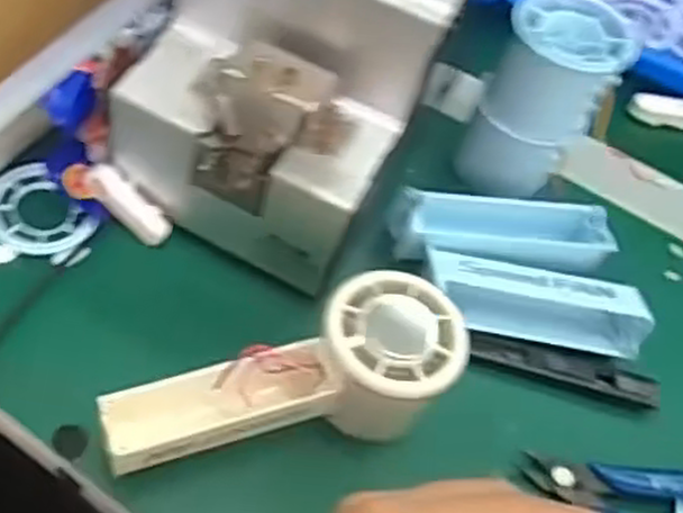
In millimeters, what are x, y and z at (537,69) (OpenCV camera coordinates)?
(93, -93, 441)

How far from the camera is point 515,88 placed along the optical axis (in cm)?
45.4

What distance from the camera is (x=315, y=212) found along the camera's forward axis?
37.7 centimetres

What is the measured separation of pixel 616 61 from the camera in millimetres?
425

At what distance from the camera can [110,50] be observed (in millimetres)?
389

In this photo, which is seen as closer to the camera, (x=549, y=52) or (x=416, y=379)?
(x=416, y=379)

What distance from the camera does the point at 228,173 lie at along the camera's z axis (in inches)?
15.12

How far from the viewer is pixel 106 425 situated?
1.105 ft

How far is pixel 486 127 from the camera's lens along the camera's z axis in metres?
0.483

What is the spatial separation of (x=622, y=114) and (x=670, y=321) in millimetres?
141

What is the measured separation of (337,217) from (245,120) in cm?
5.9

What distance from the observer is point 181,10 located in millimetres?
404

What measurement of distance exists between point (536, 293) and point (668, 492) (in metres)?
0.100

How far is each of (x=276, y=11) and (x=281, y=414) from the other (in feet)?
0.583

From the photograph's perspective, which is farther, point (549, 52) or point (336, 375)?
point (549, 52)

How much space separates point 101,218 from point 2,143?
2.51 inches

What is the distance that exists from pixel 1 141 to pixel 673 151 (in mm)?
413

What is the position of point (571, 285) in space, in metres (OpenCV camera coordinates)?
(0.107, 0.013, 0.440)

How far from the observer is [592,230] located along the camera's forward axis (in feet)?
1.504

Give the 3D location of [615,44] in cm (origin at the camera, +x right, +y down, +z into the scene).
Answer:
(12.5, -10.0, 42.6)
